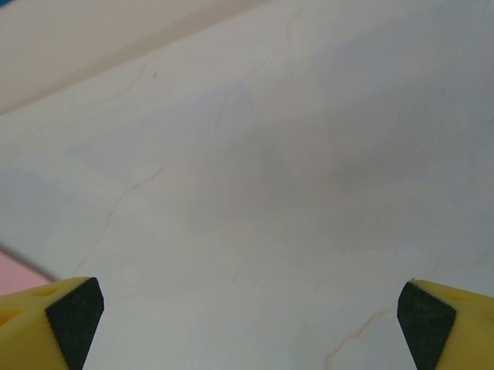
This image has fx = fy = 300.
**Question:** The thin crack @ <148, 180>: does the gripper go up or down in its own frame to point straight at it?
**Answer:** You'd move down.

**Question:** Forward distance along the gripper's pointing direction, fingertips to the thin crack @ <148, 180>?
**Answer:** 9.4 inches or so.

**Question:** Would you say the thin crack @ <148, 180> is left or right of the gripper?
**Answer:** Easy: left.

